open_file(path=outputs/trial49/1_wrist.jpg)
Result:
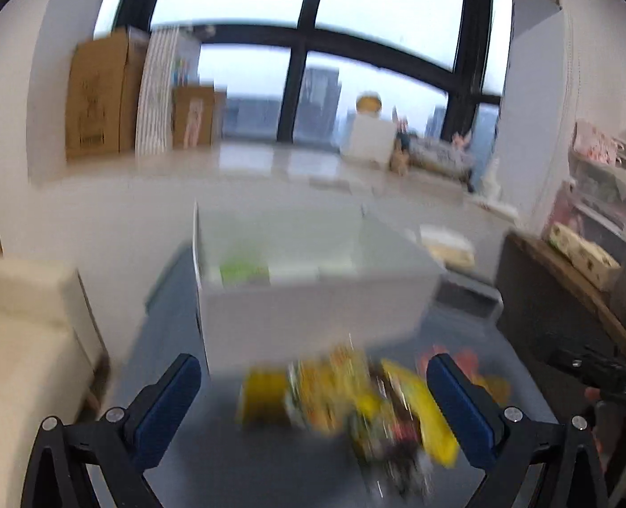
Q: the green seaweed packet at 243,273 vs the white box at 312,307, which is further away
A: green seaweed packet
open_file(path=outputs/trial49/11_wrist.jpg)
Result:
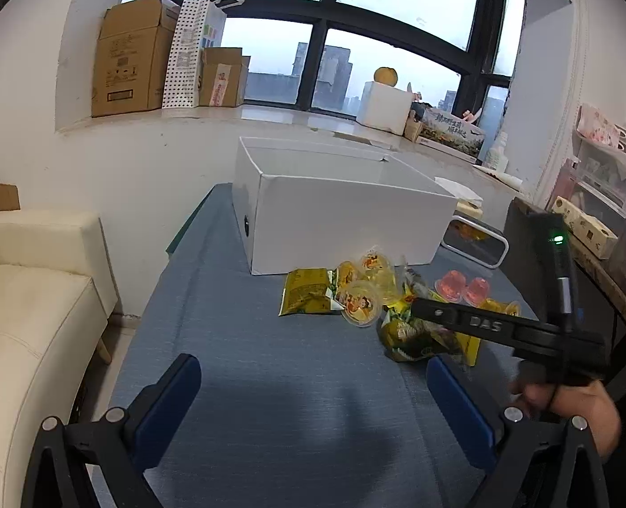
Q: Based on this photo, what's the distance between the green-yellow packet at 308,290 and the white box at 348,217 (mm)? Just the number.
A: 96
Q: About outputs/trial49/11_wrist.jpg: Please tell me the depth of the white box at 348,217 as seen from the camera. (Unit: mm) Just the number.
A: 307
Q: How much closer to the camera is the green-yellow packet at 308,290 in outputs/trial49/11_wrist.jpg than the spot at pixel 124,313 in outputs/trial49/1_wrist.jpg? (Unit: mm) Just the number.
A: 364
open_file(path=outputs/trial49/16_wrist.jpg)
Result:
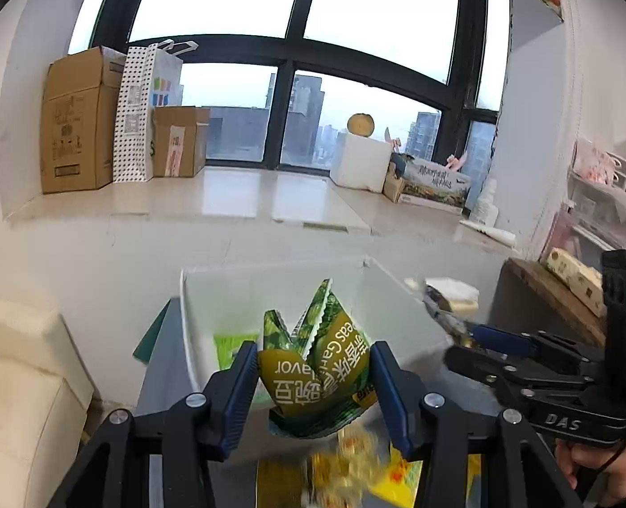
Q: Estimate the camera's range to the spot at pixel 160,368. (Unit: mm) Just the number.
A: 305
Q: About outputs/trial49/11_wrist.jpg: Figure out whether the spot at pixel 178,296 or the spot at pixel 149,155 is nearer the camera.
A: spot at pixel 178,296
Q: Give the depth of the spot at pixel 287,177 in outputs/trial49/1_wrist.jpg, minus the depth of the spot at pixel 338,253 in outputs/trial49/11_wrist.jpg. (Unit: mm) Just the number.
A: 207
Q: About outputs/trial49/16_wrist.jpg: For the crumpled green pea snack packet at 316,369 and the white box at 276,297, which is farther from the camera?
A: white box
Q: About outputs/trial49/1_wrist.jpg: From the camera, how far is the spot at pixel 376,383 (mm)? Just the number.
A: 248
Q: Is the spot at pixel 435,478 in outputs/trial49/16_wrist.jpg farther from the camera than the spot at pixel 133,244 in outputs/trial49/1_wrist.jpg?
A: no
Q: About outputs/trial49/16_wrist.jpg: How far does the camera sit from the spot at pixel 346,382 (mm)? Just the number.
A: 105
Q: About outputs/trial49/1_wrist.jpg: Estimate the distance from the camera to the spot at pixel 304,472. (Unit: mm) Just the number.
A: 181
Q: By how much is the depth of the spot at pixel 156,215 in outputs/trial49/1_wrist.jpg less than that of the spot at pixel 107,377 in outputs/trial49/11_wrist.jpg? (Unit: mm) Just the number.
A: 108
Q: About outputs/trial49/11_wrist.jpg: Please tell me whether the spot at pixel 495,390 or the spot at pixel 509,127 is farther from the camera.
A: spot at pixel 509,127
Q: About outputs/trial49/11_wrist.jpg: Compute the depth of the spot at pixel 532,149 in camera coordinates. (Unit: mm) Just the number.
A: 665
